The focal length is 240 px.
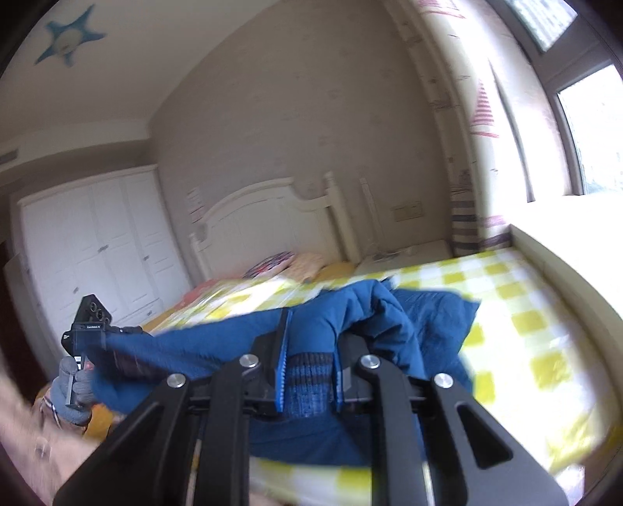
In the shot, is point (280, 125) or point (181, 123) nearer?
point (280, 125)

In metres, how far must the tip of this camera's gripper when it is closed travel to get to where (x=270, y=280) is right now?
0.806

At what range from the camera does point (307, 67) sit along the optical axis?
124.6 cm

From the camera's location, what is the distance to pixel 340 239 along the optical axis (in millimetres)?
1521

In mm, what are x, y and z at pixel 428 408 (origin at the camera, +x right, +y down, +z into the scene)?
(39, 51, 61)

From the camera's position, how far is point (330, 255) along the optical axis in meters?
1.583

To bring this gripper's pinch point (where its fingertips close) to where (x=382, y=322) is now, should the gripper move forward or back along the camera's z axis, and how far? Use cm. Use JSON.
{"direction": "back", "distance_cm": 2.1}

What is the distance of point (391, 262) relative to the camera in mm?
1209

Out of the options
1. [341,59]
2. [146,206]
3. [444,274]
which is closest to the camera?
[444,274]

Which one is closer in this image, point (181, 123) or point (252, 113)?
point (252, 113)

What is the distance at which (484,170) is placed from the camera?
0.488m

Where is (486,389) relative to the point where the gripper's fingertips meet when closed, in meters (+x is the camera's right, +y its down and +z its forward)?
(0.221, 0.134, 0.081)

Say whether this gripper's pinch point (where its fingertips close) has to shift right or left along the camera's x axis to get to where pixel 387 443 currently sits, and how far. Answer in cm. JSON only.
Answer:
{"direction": "right", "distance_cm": 1.7}

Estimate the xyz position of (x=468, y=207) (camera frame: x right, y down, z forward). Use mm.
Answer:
(681, -210, 876)

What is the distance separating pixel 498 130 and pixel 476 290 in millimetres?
430

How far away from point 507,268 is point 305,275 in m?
1.064

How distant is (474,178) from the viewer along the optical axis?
1.805 feet

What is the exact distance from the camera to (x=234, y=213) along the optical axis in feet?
6.001

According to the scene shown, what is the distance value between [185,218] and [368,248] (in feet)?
5.918

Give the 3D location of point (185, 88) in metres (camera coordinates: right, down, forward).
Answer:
(-1.247, -1.657, 1.722)

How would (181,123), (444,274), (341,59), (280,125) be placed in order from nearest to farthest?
(444,274)
(341,59)
(280,125)
(181,123)

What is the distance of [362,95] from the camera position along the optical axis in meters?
1.186

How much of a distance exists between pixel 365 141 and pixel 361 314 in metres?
1.401

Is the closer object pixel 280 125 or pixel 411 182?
pixel 411 182

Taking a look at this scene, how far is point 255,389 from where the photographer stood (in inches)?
2.65

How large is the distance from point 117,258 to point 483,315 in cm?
267.6

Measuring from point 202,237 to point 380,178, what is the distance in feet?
5.537
